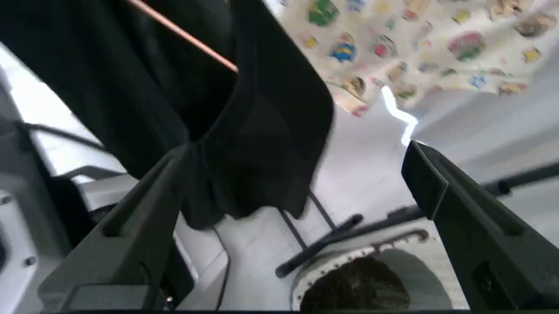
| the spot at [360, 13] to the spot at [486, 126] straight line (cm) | 69 |
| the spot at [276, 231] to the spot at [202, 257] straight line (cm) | 35 |
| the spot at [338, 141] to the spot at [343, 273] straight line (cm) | 52 |
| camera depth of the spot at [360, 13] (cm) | 42 |
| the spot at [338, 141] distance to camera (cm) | 119 |
